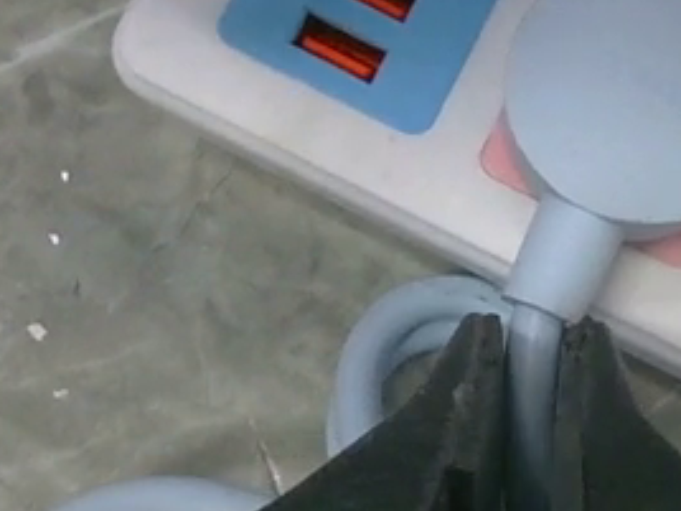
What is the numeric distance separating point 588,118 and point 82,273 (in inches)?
3.84

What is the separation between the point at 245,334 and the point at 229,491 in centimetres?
2.6

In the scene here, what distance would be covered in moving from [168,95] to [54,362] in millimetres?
55

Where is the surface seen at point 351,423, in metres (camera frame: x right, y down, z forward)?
(0.002, 0.025, 0.168)

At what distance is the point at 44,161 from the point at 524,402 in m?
0.116

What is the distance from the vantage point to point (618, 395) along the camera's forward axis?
11.0cm

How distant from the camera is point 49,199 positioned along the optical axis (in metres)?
0.199

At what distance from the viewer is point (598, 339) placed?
5.13 inches

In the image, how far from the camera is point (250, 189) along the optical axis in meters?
0.193

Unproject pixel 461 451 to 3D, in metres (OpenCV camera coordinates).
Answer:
(0.011, 0.017, 0.098)

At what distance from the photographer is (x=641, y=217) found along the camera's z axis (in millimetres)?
132

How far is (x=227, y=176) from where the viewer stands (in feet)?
0.635

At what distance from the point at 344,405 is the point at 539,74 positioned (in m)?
0.061

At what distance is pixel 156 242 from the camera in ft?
0.639

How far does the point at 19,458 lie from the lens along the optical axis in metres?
0.196

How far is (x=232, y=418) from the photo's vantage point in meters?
0.190

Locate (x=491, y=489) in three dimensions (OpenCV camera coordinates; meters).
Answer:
(0.012, 0.019, 0.088)
